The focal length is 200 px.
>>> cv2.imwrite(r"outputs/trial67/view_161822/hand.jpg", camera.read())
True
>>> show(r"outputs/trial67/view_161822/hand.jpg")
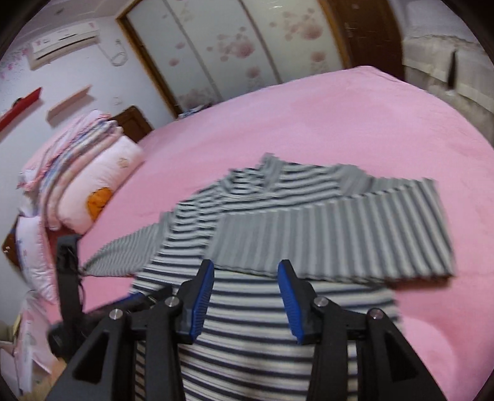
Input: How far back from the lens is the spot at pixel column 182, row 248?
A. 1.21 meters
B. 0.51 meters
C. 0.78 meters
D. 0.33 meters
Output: D
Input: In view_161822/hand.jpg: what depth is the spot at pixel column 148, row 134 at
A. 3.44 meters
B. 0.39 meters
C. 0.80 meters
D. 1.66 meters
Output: D
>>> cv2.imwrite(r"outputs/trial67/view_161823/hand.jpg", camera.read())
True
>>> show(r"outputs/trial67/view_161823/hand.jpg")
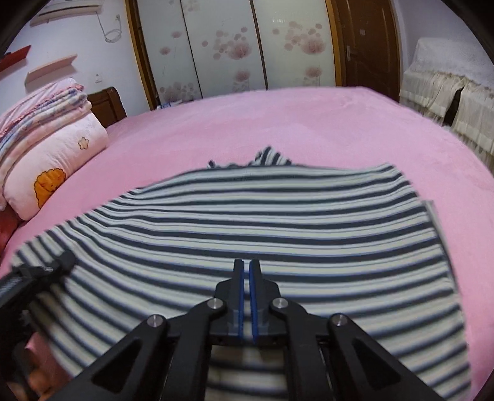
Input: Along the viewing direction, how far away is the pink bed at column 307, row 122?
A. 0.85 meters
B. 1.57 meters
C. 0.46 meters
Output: C
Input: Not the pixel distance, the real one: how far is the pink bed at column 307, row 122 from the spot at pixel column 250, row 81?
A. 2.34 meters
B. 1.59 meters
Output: B
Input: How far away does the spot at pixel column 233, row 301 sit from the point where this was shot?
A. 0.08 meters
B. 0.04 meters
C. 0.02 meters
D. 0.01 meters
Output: A
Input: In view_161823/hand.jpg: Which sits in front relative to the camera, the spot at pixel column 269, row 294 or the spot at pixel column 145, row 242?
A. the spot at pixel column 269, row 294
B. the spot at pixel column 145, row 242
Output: A
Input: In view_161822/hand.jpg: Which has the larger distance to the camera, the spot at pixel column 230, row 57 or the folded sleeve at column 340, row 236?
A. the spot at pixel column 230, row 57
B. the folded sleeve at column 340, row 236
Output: A
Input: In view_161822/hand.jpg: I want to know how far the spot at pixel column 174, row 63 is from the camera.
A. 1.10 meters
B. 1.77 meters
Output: B
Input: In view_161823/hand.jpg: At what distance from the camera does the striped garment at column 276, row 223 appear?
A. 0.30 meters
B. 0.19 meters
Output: B
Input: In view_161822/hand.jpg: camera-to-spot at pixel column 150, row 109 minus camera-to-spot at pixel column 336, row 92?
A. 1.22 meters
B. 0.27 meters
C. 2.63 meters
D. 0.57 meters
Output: A
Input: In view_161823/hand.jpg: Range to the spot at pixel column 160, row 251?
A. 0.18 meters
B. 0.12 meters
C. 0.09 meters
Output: A
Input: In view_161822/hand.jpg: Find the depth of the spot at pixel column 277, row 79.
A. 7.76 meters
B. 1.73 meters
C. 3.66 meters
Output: B
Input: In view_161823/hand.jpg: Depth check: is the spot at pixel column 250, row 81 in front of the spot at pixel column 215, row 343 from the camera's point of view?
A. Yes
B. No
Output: B
